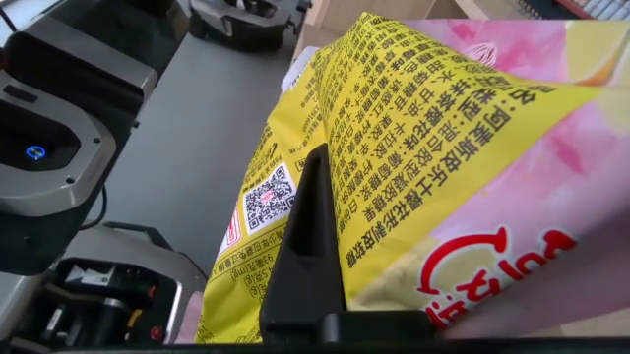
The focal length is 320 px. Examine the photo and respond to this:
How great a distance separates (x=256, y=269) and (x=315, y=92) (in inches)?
2.67

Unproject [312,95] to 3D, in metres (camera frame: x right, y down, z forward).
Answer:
(-0.001, -0.031, 0.122)

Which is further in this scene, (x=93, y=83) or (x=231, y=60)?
(x=231, y=60)

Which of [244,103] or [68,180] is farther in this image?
[244,103]

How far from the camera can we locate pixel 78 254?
801 mm

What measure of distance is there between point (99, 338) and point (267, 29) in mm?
1945

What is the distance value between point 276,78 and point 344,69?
209.4cm

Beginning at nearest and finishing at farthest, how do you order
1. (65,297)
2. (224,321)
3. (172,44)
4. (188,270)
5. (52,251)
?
1. (224,321)
2. (52,251)
3. (172,44)
4. (65,297)
5. (188,270)

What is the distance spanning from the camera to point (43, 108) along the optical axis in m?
0.340

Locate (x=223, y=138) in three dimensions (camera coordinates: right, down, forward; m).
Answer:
(-0.441, -0.185, 1.540)

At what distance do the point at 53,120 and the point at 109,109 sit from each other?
0.235 feet

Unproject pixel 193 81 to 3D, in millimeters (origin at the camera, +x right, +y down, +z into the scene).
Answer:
(-668, -522, 1741)

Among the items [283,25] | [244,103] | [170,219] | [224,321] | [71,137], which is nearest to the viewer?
[224,321]

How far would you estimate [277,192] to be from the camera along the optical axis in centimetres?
11.5

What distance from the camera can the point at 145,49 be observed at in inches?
18.46

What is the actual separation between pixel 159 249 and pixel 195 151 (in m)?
0.596

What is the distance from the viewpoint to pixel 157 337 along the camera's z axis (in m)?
0.743

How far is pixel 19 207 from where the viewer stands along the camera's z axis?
10.99 inches

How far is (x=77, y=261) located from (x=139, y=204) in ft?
1.160

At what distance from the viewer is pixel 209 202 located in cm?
125.7

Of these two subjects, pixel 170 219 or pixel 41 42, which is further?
pixel 170 219

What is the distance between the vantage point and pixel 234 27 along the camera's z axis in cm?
205.6

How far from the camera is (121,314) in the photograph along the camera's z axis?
0.774 meters
